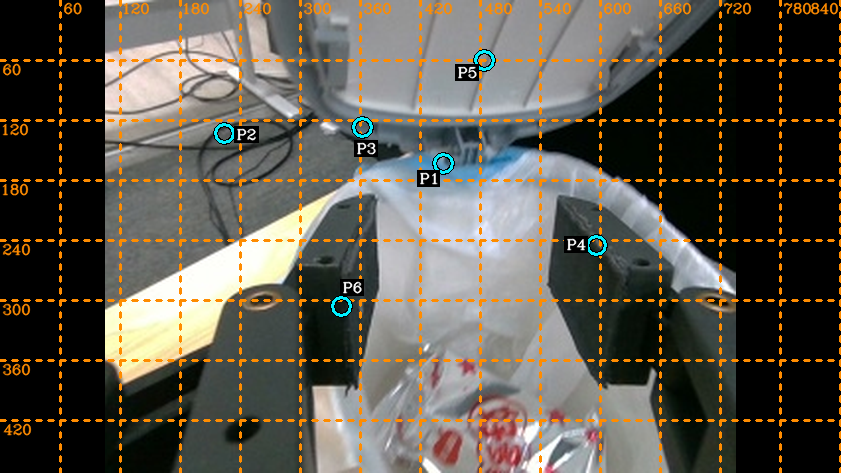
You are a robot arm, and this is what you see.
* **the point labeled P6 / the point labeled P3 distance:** 15.7 centimeters
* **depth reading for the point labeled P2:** 168.8 centimeters
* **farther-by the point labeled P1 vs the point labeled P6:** 15.6 centimeters
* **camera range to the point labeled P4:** 8.7 centimeters
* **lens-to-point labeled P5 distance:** 20.3 centimeters
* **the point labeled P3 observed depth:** 22.0 centimeters
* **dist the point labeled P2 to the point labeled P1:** 168.4 centimeters
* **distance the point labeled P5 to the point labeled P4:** 14.5 centimeters
